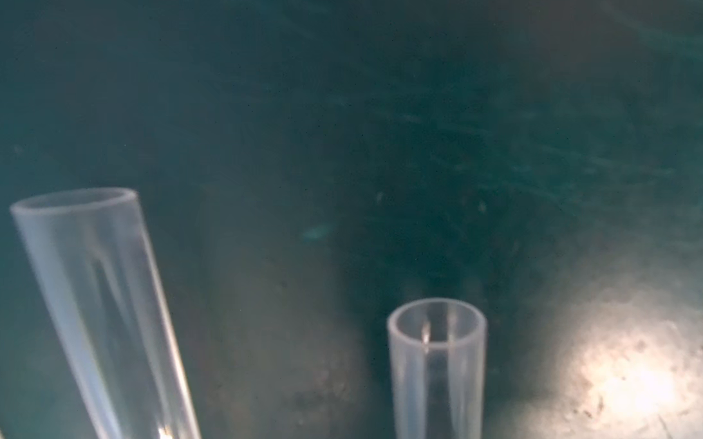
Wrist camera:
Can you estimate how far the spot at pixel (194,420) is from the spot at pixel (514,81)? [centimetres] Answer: 8.9
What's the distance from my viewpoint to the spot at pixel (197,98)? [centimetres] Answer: 7.5
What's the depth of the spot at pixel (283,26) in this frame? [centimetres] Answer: 6.8
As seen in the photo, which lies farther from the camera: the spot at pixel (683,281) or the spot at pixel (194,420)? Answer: spot at pixel (194,420)
